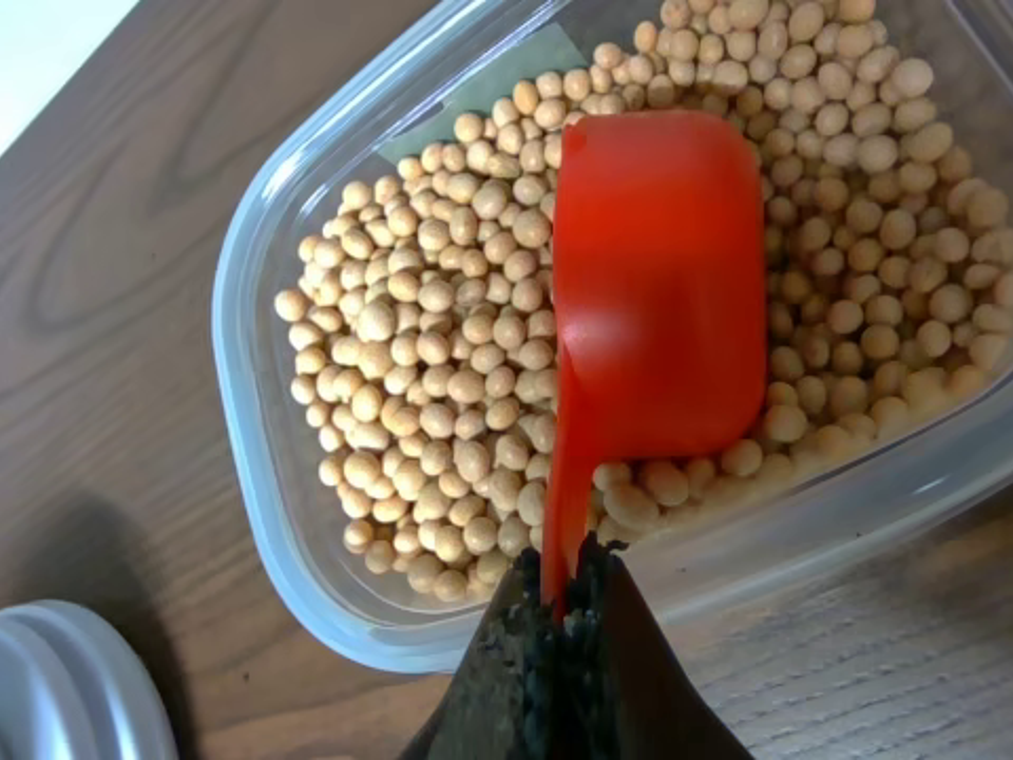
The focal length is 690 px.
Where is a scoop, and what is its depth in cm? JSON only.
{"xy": [659, 222], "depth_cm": 10.4}
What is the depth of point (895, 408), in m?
0.118
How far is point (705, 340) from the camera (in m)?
0.106
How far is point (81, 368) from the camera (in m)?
0.306
